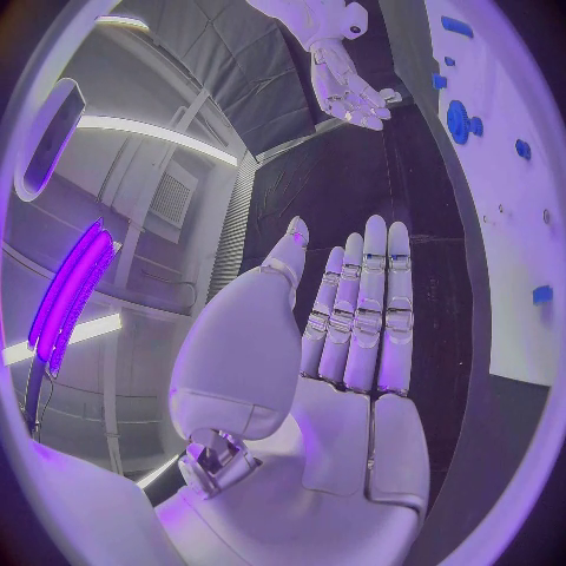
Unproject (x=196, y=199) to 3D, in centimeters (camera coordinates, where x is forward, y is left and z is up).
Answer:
(194.5, 124.6, 95.7)

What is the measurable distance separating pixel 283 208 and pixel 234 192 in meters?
0.86

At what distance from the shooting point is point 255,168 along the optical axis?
4.706 ft

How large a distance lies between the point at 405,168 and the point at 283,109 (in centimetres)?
88.6

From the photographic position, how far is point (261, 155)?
1425mm

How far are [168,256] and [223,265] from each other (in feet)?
3.62

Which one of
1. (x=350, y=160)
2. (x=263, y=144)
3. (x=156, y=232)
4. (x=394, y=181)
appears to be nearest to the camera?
(x=394, y=181)

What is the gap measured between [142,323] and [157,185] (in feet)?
4.24

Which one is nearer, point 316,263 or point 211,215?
point 316,263

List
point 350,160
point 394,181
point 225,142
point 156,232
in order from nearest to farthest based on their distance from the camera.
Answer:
point 394,181 → point 350,160 → point 156,232 → point 225,142

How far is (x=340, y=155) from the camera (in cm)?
86.0

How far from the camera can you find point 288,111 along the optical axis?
922mm

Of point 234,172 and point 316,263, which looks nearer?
point 316,263

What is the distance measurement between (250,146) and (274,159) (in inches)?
9.05

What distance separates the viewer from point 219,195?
1835 mm

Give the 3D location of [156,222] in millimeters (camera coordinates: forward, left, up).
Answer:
(1566, 1597, 623)

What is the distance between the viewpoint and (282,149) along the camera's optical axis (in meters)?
1.22

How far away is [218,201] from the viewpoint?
180.9 centimetres

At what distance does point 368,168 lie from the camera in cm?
72.8

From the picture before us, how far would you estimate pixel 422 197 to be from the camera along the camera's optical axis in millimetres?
536

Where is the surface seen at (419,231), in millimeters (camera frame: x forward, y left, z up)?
(534, -573, 182)

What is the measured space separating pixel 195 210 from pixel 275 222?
1.53 meters

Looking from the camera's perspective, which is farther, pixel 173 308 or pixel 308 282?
pixel 173 308
